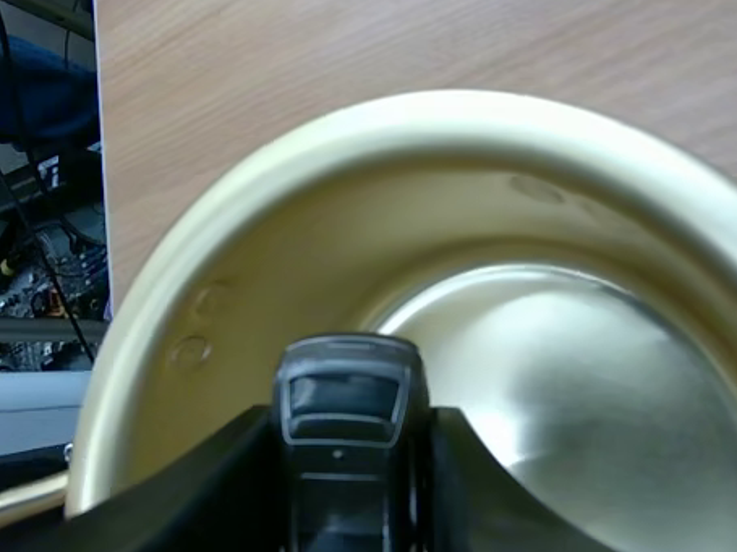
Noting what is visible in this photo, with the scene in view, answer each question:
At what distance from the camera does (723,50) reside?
0.471 feet

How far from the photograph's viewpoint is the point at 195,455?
0.097 m

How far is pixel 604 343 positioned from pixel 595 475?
0.106ft

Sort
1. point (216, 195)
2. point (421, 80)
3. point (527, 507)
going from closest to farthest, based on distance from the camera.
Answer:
point (527, 507) → point (216, 195) → point (421, 80)

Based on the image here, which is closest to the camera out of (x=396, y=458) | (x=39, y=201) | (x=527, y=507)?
(x=527, y=507)

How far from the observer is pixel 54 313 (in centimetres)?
111.3

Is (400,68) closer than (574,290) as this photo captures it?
No

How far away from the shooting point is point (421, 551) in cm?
10.6

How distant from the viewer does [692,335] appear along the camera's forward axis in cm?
14.1

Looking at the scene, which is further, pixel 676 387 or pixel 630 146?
pixel 676 387

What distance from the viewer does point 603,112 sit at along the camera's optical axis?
15.9 cm

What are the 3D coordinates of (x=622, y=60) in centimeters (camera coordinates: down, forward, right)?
(-5.6, 15.7, 6.6)

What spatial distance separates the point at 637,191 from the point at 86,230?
1090 mm

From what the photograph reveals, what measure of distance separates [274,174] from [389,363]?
0.047 meters

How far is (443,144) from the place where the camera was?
11.0 cm

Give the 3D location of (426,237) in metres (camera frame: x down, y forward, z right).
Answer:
(-0.010, 0.157, 0.015)

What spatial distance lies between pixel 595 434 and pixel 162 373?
10.4 cm

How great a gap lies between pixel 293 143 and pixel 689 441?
0.111 m

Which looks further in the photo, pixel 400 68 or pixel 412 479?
pixel 400 68

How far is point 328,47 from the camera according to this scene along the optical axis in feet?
0.698

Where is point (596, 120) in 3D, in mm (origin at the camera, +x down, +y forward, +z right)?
(-24, 95, 36)

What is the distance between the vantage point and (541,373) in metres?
0.160
